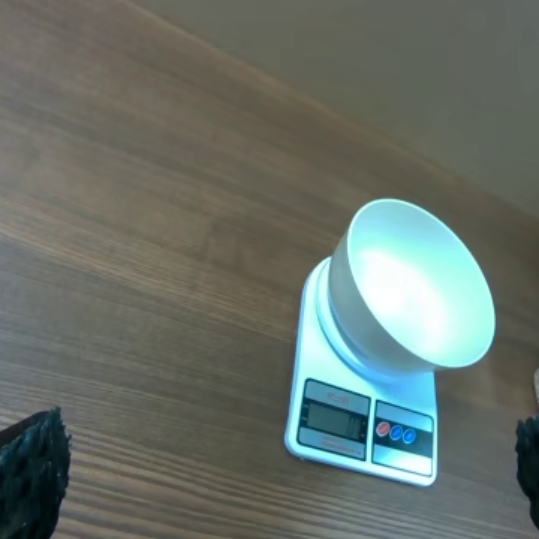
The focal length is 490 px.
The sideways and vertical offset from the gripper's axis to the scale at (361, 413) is 4.9 centimeters to the right and 22.7 centimeters down.
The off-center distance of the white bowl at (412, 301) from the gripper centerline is 10.9 centimeters to the right.
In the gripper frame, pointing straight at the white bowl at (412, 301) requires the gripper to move down.
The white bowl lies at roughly 49.7 centimeters from the camera.
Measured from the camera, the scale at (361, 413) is 42.3 centimeters away.
